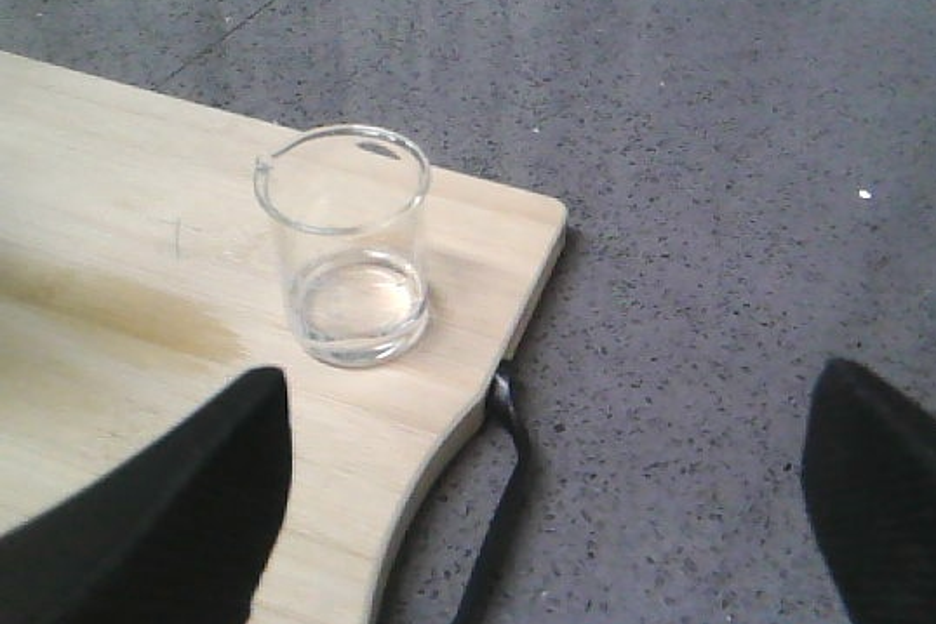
How far are the pincers' tips from the cutting board at x=141, y=301? Tell me briefly. -> 213 mm, roughly.
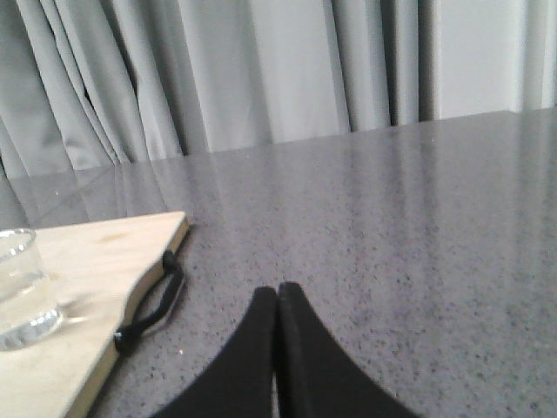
How far are the pincers' tips from the cutting board at x=103, y=266? Tell me briefly. -> 269 mm, roughly.
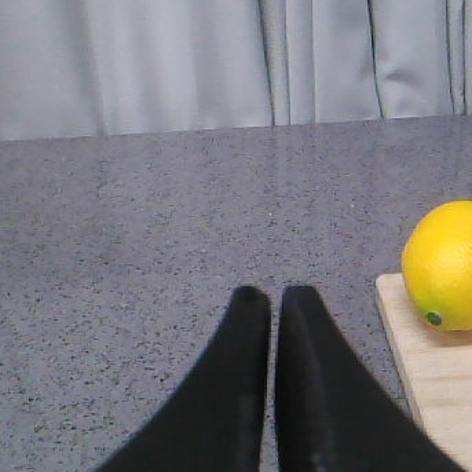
How far are the pincers' tips from the lemon at x=463, y=255? Tell me briefly. -> 287 mm, roughly.
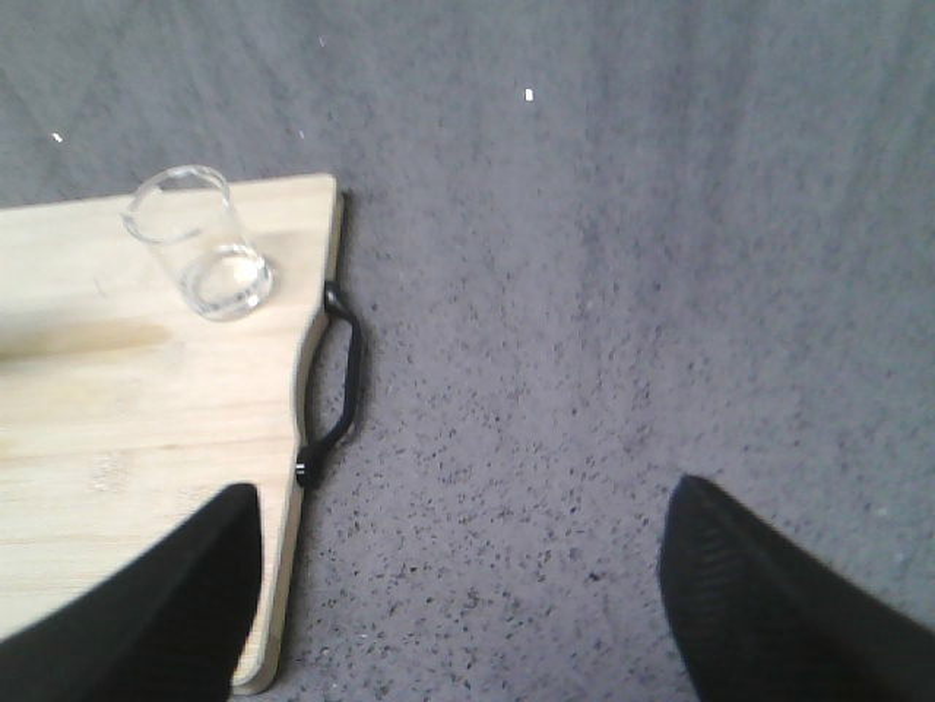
How far are the pincers' tips from the black handle at x=310, y=461? Tell me briefly. -> 208 mm, roughly.
